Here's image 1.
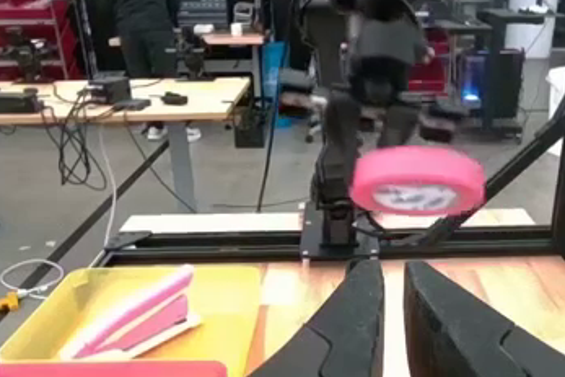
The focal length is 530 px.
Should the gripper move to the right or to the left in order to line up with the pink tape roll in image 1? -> Right
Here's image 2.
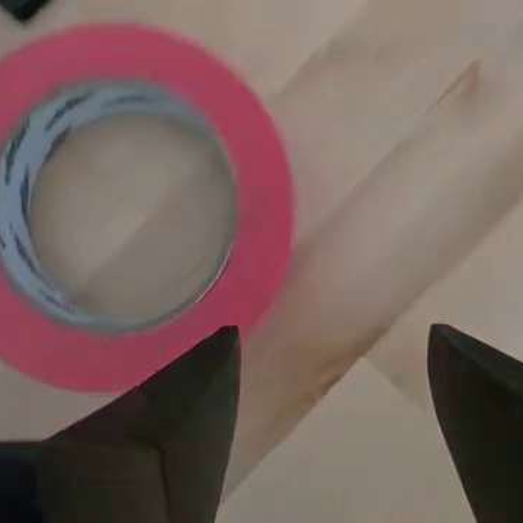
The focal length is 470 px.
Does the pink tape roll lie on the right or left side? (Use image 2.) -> Left
